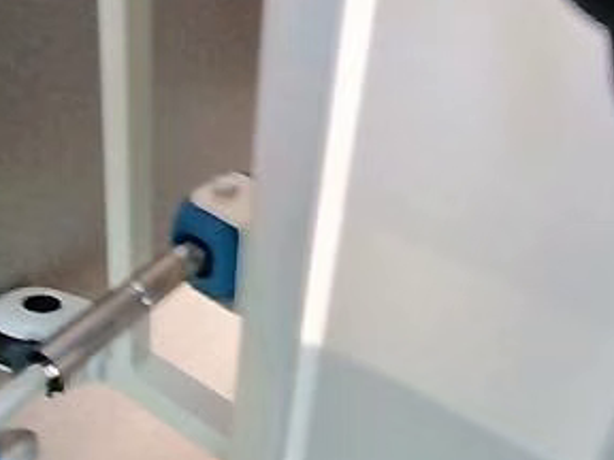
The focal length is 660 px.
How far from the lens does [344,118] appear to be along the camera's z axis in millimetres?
218

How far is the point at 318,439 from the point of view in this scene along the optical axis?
0.282 m

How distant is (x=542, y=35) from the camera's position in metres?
0.167

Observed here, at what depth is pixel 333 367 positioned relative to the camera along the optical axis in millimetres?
262
